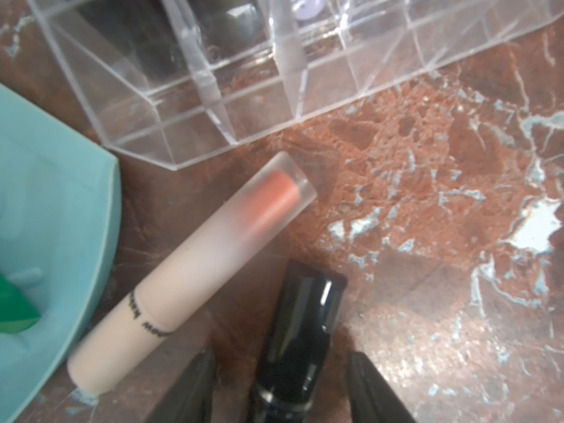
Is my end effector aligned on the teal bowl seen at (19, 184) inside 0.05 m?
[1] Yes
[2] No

2

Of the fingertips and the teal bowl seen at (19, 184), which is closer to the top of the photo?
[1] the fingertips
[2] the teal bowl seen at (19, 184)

2

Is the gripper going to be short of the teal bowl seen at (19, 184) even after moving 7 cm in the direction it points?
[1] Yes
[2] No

2

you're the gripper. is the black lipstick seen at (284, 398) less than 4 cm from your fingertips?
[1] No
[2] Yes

2

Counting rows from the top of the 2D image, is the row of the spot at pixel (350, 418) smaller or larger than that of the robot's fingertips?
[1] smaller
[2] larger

2

